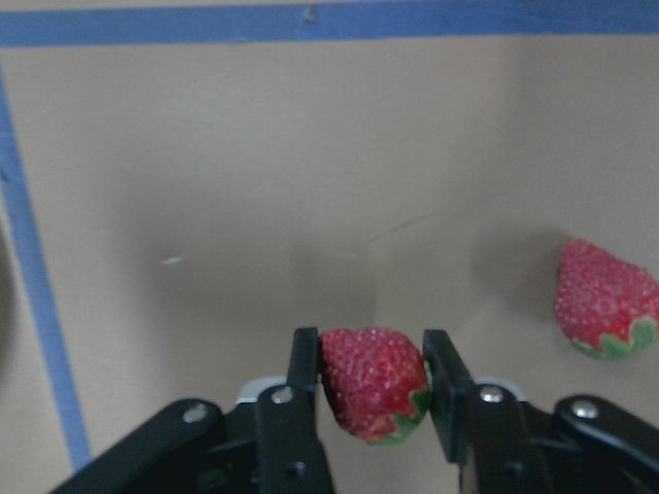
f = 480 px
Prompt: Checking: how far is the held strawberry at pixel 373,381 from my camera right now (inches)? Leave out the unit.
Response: 5.2

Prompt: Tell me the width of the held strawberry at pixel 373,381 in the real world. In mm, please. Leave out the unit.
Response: 31

